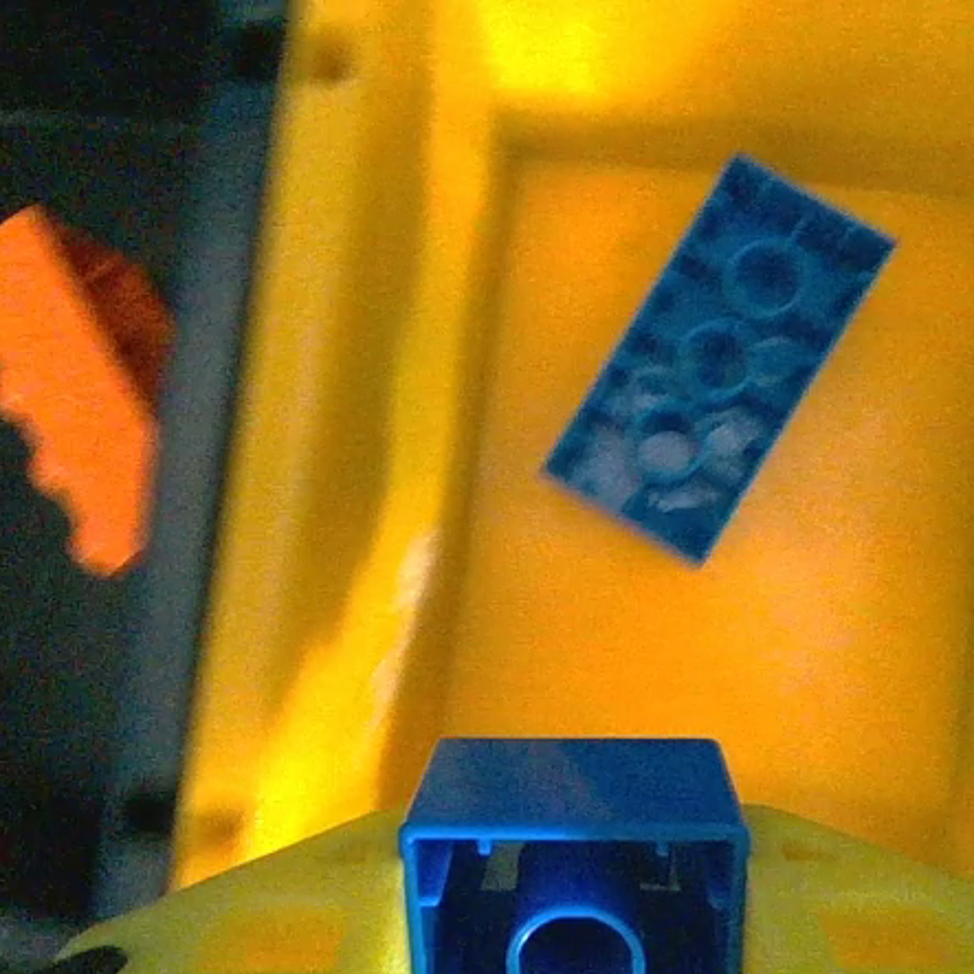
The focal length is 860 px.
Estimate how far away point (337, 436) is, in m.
0.10
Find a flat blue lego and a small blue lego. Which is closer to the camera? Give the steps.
Flat blue lego: pixel (720, 357), depth ≈ 14.5 cm
Small blue lego: pixel (574, 902), depth ≈ 8.2 cm
Compare the depths: 8.2 < 14.5
Closer to the camera: small blue lego
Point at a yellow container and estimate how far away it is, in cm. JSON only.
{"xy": [366, 440], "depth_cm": 11.0}
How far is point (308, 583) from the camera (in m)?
0.10
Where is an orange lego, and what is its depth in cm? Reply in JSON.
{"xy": [62, 403], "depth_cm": 14.8}
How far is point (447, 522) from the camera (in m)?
0.15
